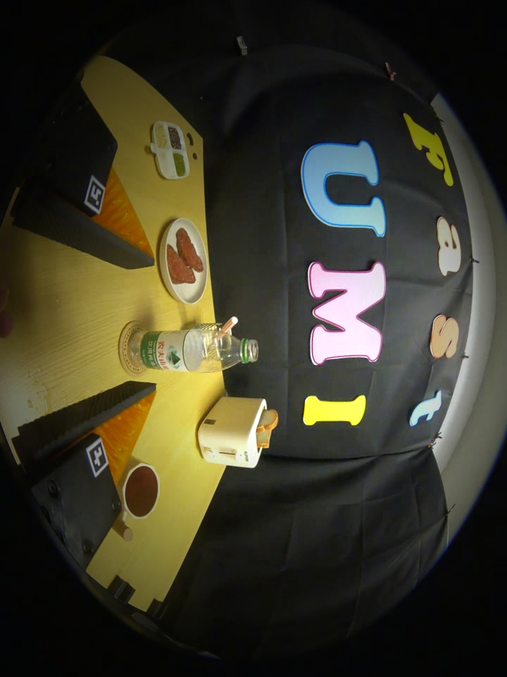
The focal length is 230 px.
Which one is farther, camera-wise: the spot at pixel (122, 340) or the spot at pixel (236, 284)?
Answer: the spot at pixel (236, 284)
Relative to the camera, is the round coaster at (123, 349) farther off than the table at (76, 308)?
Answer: yes
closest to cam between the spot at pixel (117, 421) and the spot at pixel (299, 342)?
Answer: the spot at pixel (117, 421)
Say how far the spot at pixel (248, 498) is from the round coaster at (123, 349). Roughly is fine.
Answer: 0.98m
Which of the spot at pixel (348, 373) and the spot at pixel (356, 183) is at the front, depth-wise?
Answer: the spot at pixel (356, 183)
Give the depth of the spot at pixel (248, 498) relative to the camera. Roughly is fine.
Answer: 0.91m
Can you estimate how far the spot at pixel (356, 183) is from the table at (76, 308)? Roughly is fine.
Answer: 0.82m
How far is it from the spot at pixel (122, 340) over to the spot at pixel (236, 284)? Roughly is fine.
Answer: 0.47m
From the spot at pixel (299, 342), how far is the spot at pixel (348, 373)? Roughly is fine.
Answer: 0.25m
